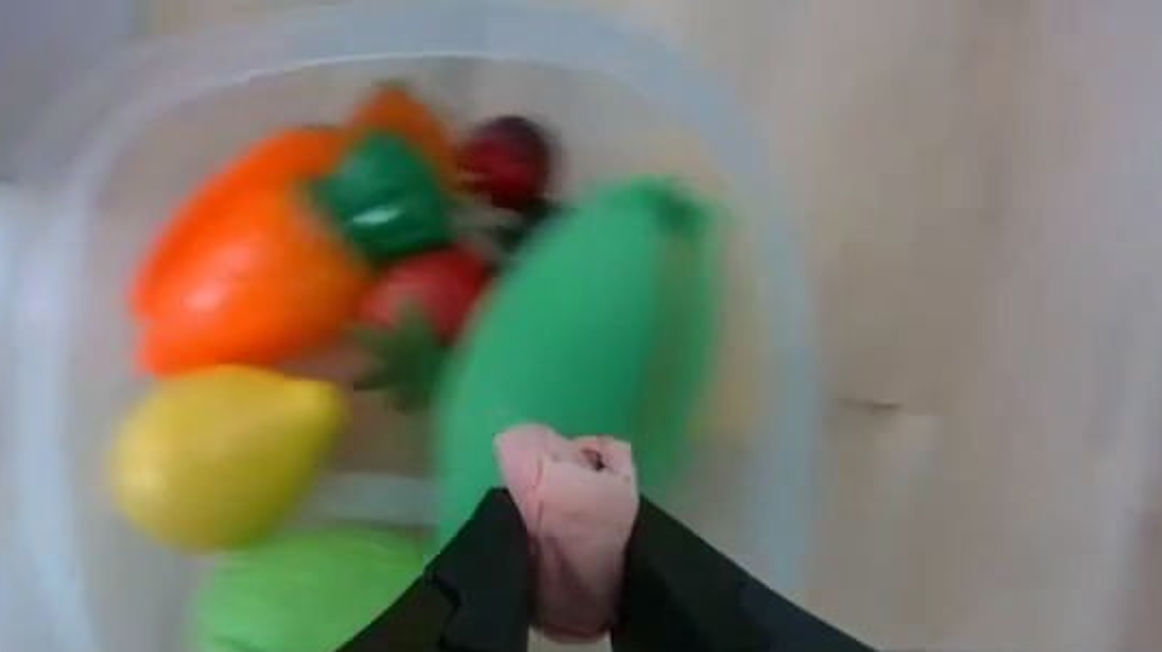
[request] Is the yellow lemon too wide to be grasped by fingers that can open only to 40 mm? (yes/no)
[reply] Yes
[request] Direction in the image for moving the red strawberry located at (x=432, y=287) to the yellow lemon? Answer up or down.
[reply] Down
[request] To reach the orange carrot, does the red strawberry located at (x=432, y=287) need to go left or right, judging by the image?
[reply] Left
[request] With the red strawberry located at (x=432, y=287) as the goal, is the required motion of the yellow lemon to the left or to the right in the image?
[reply] Right
[request] As seen in the frame, should the yellow lemon be carried up or down to reach the orange carrot?
[reply] Up
